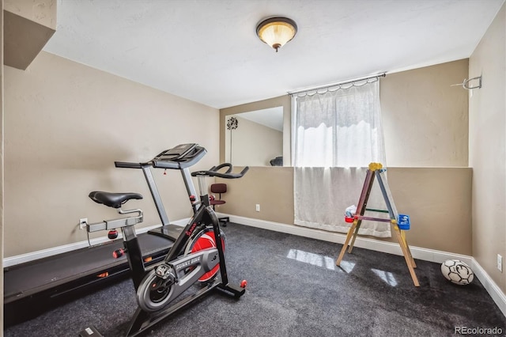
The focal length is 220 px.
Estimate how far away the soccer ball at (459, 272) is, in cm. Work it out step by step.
Edges: (441, 264), (473, 280)
Real span ≈ 33.5 cm
Span in pixels = √((473 − 441)² + (280 − 264)²) = 36 px
Depth = focal length × real span ÷ span in pixels = 220 × 33.5 ÷ 36 = 204.7 cm
